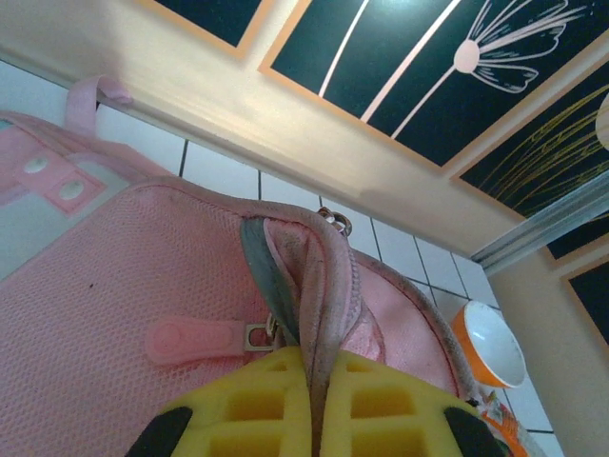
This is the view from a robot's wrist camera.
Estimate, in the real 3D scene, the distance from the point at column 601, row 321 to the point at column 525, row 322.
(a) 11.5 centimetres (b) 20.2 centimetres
(a) 11.5 centimetres

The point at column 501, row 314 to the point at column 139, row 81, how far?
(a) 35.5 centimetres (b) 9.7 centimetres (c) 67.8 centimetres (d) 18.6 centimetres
(c) 67.8 centimetres

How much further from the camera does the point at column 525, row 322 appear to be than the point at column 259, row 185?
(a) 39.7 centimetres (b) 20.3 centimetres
(b) 20.3 centimetres

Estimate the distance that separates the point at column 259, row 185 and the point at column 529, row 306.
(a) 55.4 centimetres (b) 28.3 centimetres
(a) 55.4 centimetres

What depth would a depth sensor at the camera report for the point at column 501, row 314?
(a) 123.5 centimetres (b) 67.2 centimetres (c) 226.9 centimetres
(b) 67.2 centimetres

